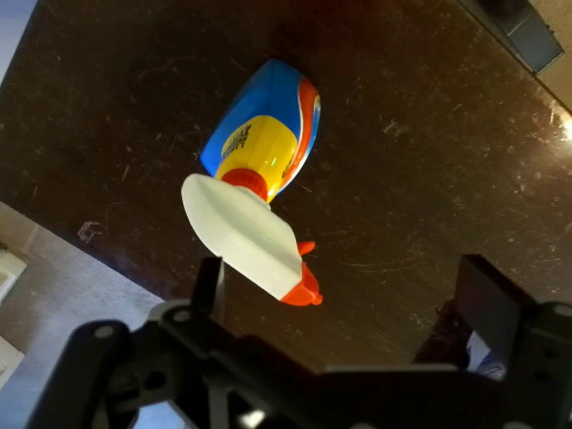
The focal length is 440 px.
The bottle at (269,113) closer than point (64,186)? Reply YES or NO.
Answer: YES
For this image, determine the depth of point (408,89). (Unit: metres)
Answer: 0.439 metres
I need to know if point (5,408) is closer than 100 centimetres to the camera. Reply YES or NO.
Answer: NO
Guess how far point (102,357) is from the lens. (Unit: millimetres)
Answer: 95 millimetres
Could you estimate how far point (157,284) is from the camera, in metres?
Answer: 0.574 metres
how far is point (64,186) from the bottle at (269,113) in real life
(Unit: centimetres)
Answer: 33.0 centimetres
